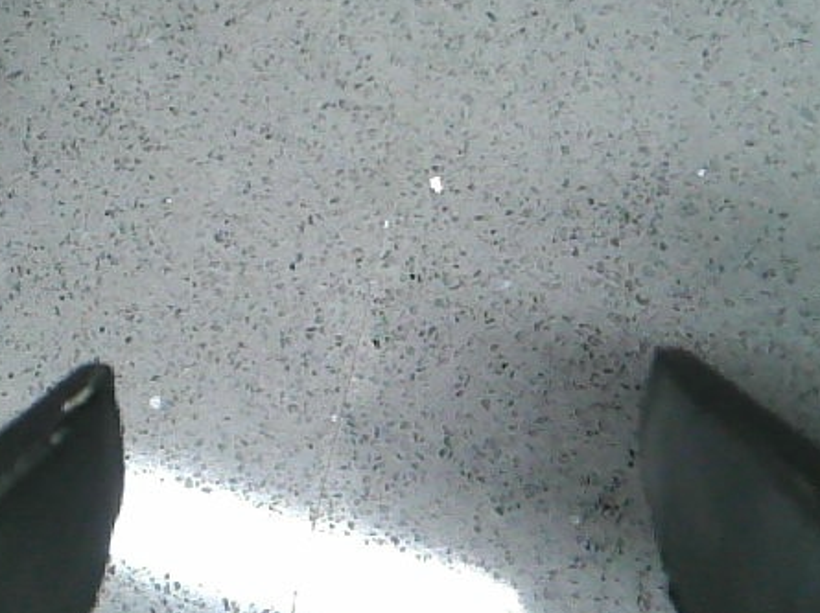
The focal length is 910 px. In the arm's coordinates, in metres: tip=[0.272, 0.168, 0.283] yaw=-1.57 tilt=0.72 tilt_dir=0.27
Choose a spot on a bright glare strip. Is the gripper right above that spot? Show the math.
Bright glare strip: pixel (227, 547)
Going straight down, the gripper lands at: (530, 460)
Offset right in the picture ~ -0.094 m
Offset up in the picture ~ -0.024 m
Picture right, in the arm's axes = (cos(yaw), sin(yaw)) = (cos(-1.57), sin(-1.57)) = (0.001, -1.000)
Picture up, in the arm's axes = (-sin(yaw), cos(yaw)) = (1.000, 0.001)
Move = offset right * picture right + offset up * picture up = -0.094 * (0.001, -1.000) + (-0.024) * (1.000, 0.001) = (-0.024, 0.094) m
Goal = tip + move = (0.272, 0.168) + (-0.024, 0.094) = (0.248, 0.262) m
Length of the move = sqrt((-0.024)**2 + 0.094**2) = 0.097 m
Lined up (within 0.02 m)? 0.097 >= 0.02, so no
